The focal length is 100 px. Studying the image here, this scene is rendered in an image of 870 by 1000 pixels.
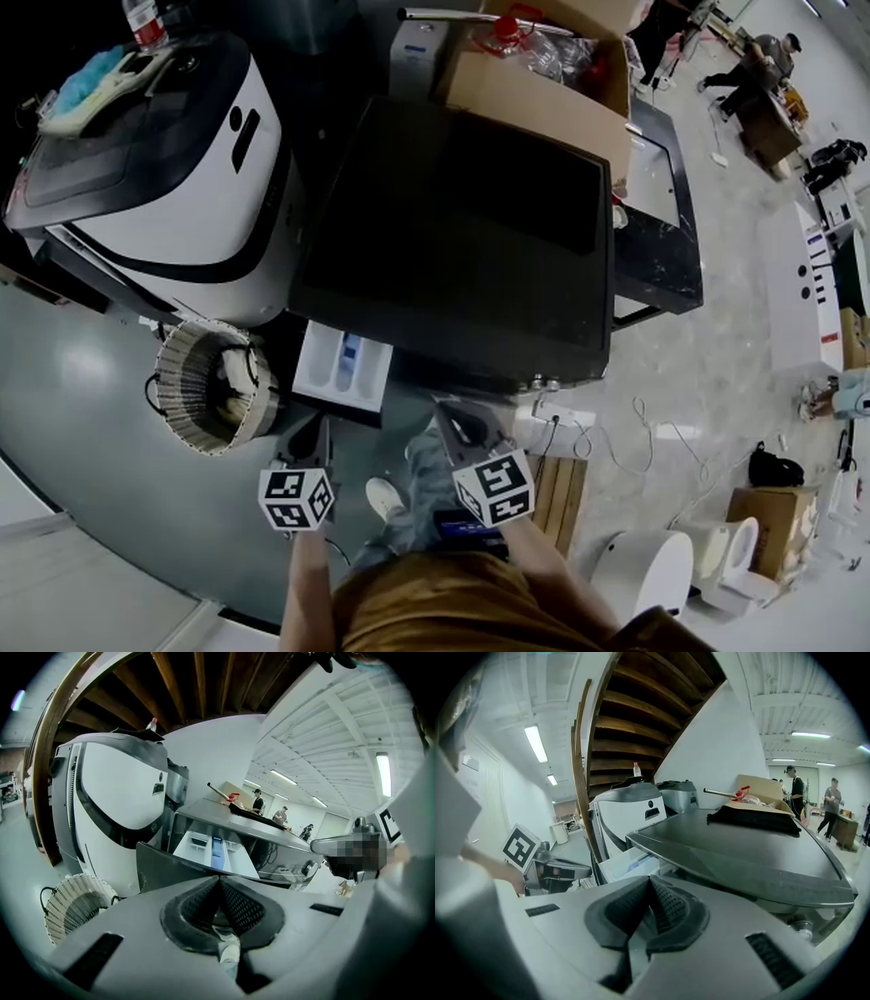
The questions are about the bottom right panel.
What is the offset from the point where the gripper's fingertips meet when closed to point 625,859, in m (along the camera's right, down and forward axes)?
(-0.078, 0.059, 0.208)

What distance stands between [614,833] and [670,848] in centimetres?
54.5

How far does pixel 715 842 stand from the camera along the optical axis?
225mm

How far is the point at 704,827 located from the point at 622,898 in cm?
34.2

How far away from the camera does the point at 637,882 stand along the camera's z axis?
9.1 centimetres

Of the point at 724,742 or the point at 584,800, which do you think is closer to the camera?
the point at 724,742

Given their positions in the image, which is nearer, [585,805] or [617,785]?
[617,785]

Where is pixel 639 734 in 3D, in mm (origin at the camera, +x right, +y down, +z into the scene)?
(-158, -1097, 1017)

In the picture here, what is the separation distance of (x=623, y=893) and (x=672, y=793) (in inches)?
46.51

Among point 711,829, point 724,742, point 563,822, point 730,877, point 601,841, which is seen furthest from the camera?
point 563,822

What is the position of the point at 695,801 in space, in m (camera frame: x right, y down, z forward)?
(0.539, -0.290, 1.222)

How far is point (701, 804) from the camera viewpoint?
1.498 m

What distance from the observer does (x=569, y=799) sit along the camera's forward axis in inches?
185.51

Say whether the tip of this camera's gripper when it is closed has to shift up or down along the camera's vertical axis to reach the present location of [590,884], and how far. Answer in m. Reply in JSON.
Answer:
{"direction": "down", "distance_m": 0.477}

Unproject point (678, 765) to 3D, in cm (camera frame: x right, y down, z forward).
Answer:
(42.9, -94.6, 150.6)

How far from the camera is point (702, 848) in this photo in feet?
0.708

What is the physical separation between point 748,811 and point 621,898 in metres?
0.585

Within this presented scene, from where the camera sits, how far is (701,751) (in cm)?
118.8

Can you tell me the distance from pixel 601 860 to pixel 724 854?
1785 mm

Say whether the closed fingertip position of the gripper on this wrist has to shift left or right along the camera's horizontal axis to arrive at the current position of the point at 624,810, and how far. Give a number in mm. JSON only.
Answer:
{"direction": "left", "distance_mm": 169}

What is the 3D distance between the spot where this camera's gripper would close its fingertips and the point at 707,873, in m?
0.103

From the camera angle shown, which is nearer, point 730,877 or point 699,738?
point 730,877

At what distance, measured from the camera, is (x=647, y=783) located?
2.403ft

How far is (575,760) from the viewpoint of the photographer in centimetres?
114.5

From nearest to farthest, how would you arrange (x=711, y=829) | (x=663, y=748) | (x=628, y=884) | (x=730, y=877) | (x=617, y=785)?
1. (x=628, y=884)
2. (x=730, y=877)
3. (x=711, y=829)
4. (x=617, y=785)
5. (x=663, y=748)

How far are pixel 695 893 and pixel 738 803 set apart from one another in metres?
0.802
